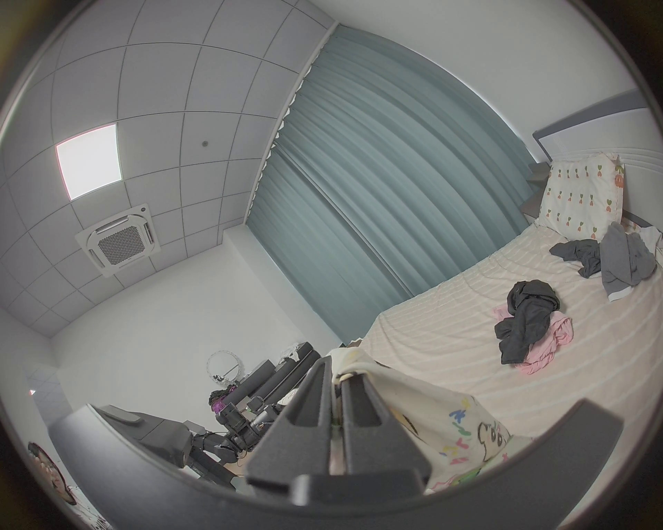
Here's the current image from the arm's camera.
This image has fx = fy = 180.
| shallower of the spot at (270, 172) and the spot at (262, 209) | The spot at (270, 172). |
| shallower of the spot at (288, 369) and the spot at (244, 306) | The spot at (288, 369). |
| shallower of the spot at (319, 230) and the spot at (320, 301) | The spot at (319, 230). |
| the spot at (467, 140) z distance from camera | 1.0 metres. |
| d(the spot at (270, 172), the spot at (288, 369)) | 2.9 metres. |
